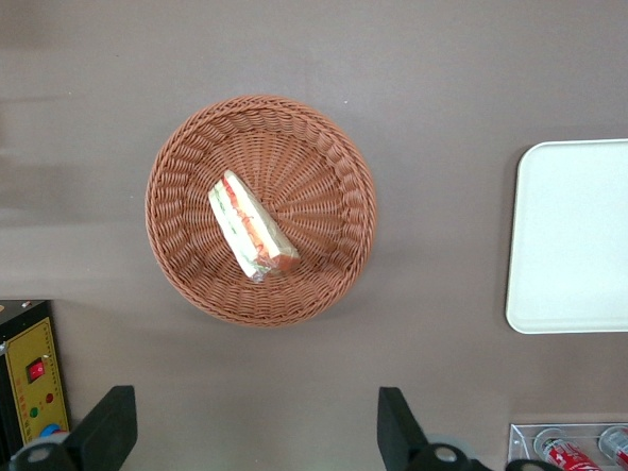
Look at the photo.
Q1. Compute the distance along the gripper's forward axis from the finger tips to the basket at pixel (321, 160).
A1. 40.3 cm

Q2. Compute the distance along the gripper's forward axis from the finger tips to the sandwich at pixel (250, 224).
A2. 33.1 cm

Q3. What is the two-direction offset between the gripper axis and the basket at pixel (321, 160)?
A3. 5.5 cm to the right and 12.0 cm up

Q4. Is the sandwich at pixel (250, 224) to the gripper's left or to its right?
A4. left

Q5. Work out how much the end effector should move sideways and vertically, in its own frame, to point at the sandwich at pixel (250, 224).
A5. 3.4 cm to the left and 4.0 cm up

